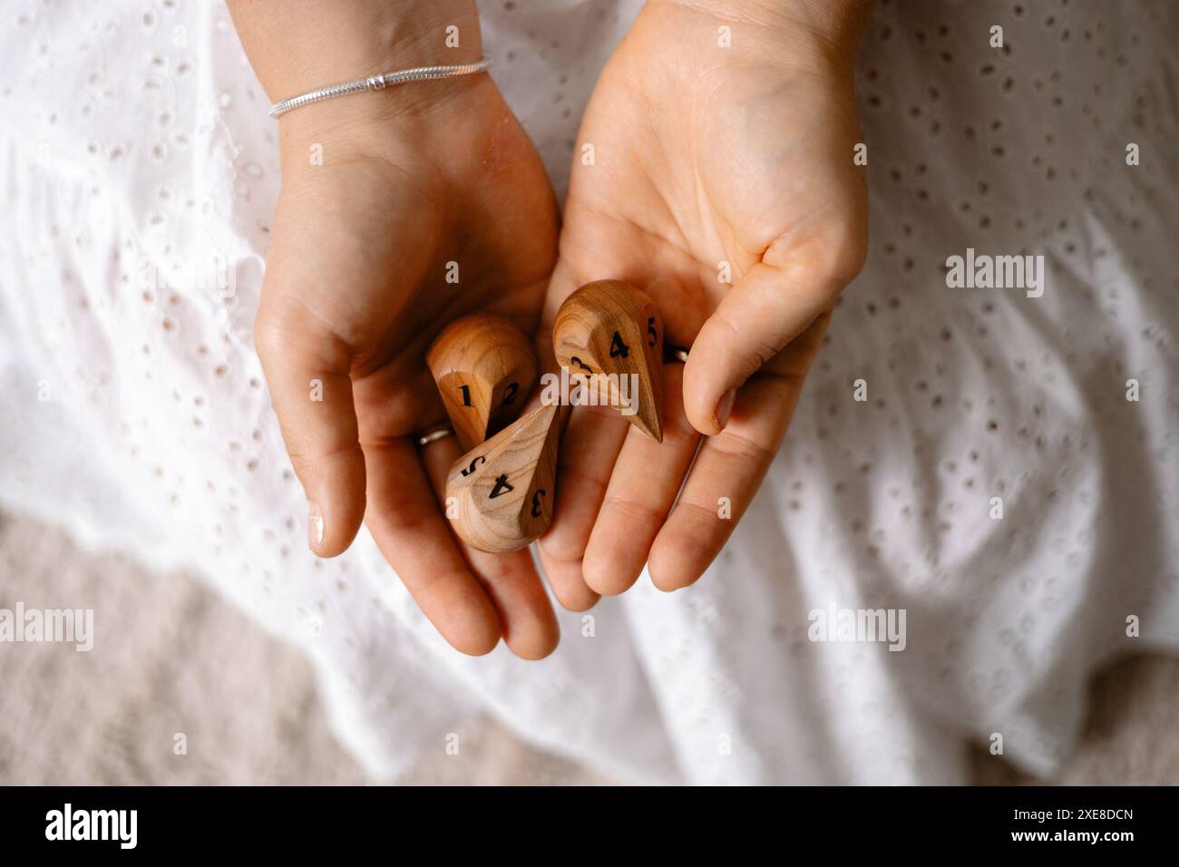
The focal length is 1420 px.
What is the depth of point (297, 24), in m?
0.356
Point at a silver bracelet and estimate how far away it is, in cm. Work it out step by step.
Position in the image: (378, 82)
Endpoints: (270, 111), (490, 62)
Apparent size = √((490 − 270)² + (111 − 62)²) = 225 px
Actual size ≈ 5.7 cm
Distance from the camera = focal length × actual size ÷ apparent size = 1420 × 5.7 ÷ 225 = 36.0 cm
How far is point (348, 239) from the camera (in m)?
0.339
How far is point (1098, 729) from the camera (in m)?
0.463
